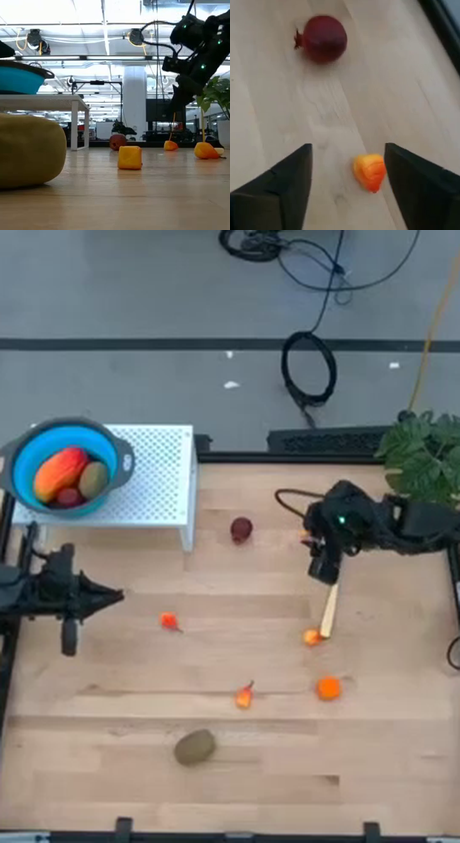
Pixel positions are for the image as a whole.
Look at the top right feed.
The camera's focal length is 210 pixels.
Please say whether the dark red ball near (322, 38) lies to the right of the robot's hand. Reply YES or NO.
NO
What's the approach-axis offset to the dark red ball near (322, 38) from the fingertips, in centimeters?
11.5
